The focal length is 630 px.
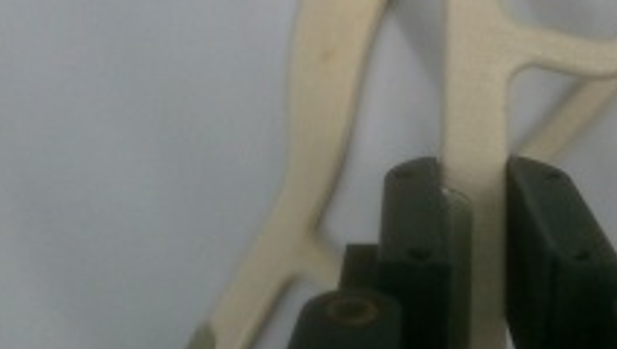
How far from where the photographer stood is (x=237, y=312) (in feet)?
0.459

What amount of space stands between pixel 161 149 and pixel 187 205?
1.4cm

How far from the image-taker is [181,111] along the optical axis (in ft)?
0.476

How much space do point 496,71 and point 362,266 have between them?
3.4 cm

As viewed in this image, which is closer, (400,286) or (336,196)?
(400,286)

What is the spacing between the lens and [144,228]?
0.147 m

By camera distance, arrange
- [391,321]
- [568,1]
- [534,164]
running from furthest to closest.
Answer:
[568,1]
[534,164]
[391,321]

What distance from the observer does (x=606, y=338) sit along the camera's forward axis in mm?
64

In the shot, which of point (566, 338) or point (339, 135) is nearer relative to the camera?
point (566, 338)

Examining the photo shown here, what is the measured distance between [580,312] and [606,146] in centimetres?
7.0

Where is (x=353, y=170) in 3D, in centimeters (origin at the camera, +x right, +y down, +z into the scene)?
(1.0, -0.1, 13.6)

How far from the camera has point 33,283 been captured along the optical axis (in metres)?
0.154

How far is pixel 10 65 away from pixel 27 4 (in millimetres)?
14

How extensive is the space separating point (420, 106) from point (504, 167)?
4.7 centimetres

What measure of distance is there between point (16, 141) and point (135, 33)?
1.44 inches

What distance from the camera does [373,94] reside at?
0.443 ft

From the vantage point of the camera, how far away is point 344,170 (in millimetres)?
136

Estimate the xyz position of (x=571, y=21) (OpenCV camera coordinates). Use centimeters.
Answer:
(5.5, -3.2, 12.6)

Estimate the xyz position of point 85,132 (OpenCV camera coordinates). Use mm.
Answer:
(-48, -9, 151)

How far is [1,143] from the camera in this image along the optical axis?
0.509 feet

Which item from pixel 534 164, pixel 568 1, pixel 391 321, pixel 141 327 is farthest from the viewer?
pixel 141 327

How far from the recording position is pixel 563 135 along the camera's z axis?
0.125m

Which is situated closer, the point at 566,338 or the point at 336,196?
the point at 566,338
